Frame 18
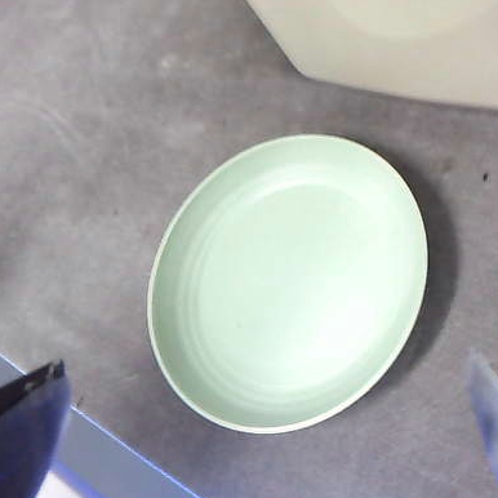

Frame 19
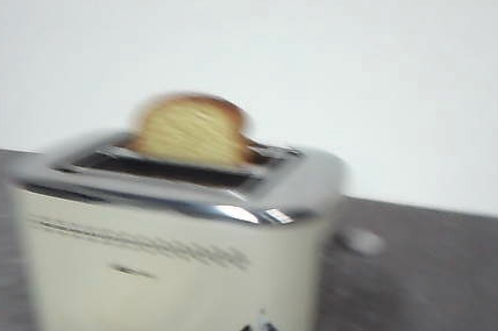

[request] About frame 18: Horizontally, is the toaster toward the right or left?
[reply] right
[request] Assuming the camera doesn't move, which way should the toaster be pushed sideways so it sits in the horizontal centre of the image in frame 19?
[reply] right
